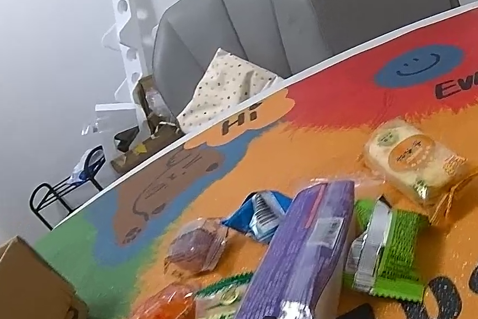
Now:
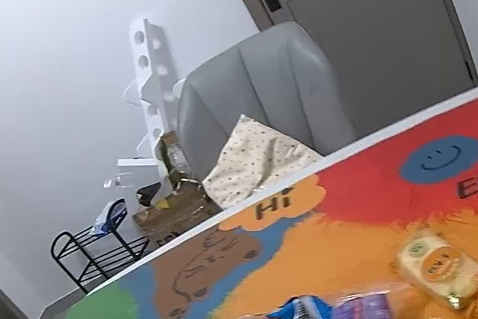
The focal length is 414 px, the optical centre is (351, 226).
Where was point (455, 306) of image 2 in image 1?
[423, 197]
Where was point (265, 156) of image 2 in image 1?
[241, 89]
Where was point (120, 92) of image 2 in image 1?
[98, 37]
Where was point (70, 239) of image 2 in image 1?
[49, 191]
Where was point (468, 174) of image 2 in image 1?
[447, 78]
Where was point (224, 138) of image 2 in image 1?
[200, 73]
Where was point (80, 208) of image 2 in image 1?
[58, 158]
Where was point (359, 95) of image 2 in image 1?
[342, 38]
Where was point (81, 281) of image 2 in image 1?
hidden
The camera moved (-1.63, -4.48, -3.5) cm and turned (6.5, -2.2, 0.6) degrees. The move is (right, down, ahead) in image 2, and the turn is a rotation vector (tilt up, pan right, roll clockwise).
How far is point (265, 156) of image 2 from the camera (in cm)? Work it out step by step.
In image 1: (241, 89)
Lens distortion: too large to triangulate
Depth ~ 104.7 cm
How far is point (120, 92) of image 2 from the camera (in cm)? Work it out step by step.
In image 1: (98, 37)
Lens distortion: too large to triangulate
Depth ~ 173.3 cm
